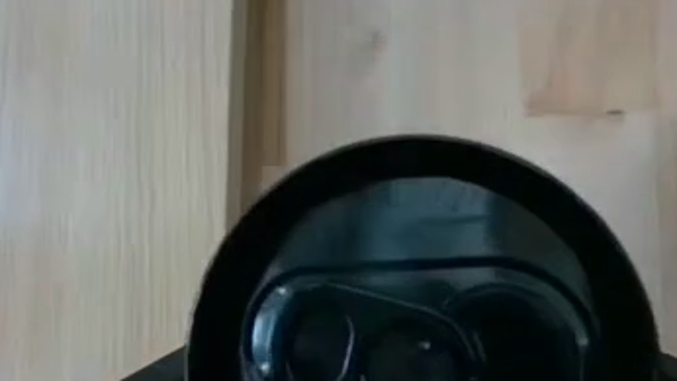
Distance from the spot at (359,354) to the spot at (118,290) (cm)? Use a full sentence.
The straight-line distance between the spot at (118,290) and the spot at (359,354) is 14.6 cm.
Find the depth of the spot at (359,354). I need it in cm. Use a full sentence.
The spot at (359,354) lies at roughly 7.5 cm from the camera.
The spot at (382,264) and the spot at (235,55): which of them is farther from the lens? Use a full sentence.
Of the spot at (382,264) and the spot at (235,55), the camera is farther from the spot at (235,55).
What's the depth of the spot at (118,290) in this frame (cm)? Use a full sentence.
The range from the camera to the spot at (118,290) is 20.1 cm.
